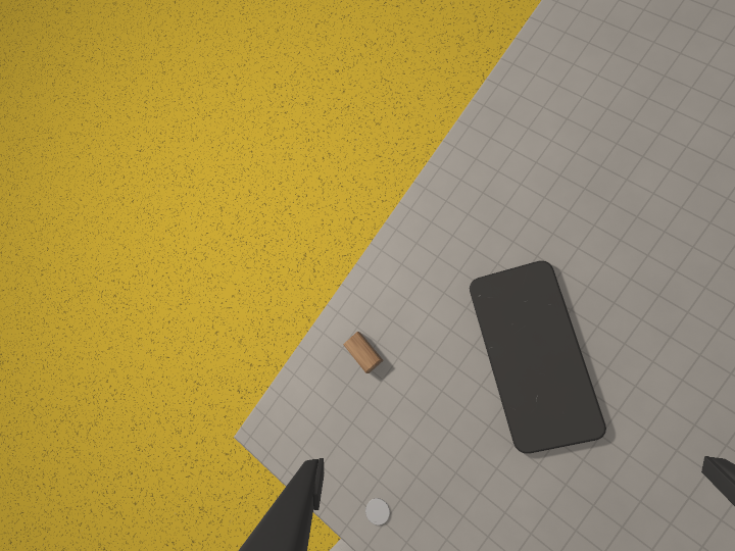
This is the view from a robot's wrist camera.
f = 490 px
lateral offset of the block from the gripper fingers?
Left 4.8 cm.
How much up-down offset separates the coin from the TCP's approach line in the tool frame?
Down 23.2 cm.
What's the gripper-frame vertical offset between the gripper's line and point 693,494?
Down 17.8 cm.
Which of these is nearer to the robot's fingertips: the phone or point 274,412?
The phone.
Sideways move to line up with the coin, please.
Left 3.5 cm.
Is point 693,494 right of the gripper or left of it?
Right.
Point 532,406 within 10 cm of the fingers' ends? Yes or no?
No.
